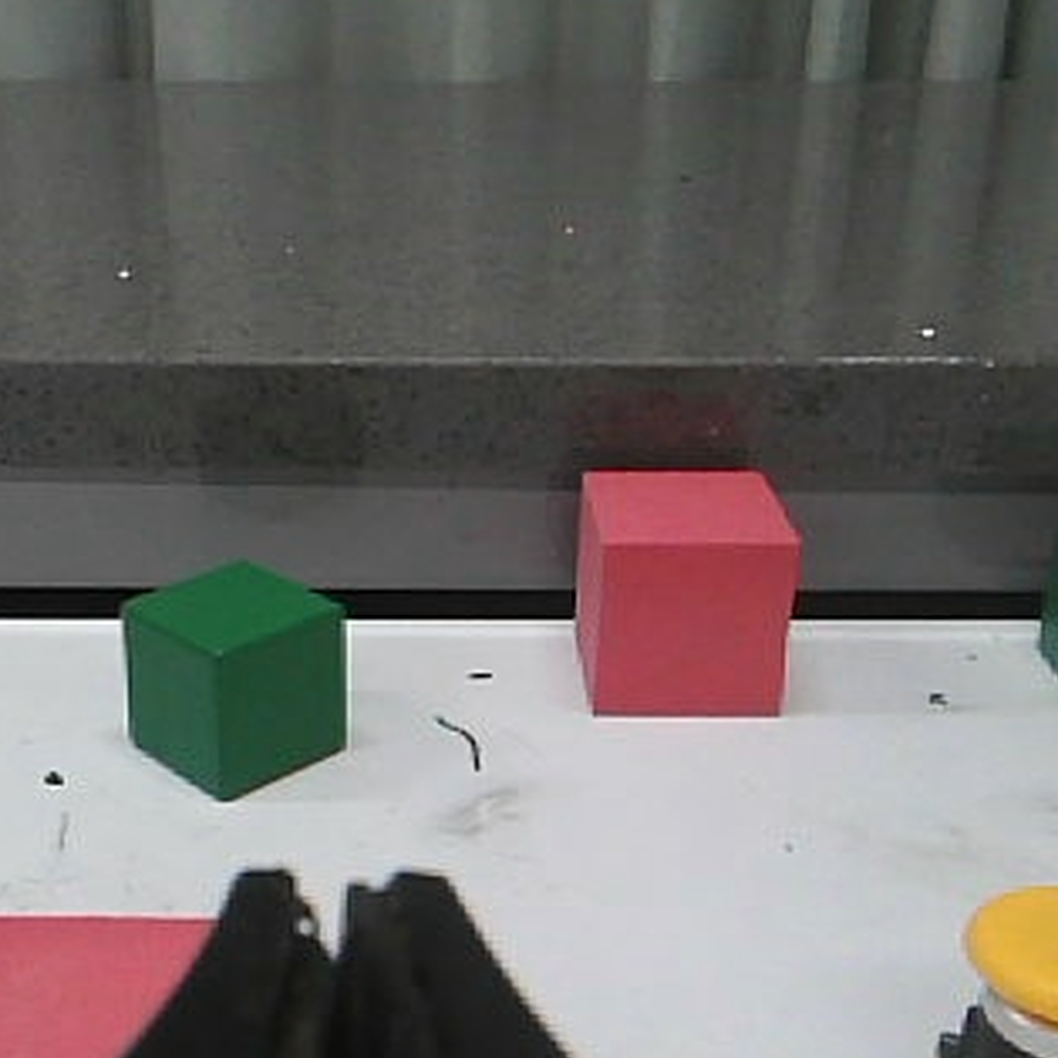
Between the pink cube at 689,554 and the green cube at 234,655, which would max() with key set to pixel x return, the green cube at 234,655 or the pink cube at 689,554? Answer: The pink cube
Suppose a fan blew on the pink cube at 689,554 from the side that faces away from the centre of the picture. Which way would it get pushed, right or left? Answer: Left
